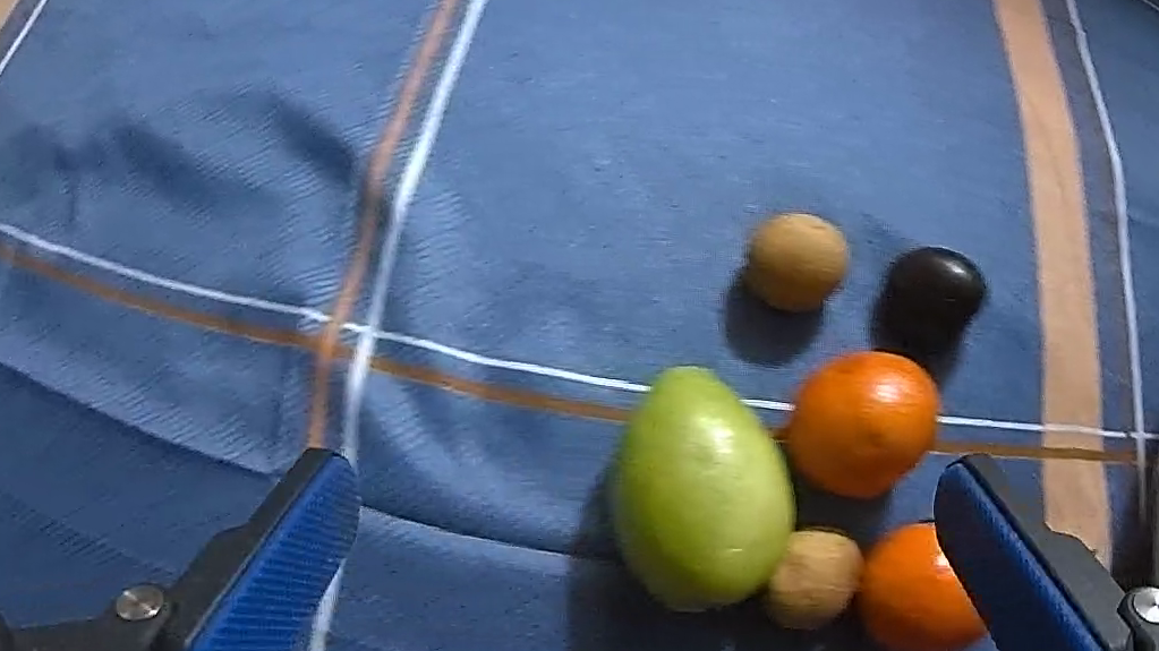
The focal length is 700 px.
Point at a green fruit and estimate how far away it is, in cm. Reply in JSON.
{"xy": [700, 488], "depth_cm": 13.3}
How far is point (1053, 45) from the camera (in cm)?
23.9
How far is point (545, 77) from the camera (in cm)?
20.4
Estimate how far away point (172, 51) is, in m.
0.193
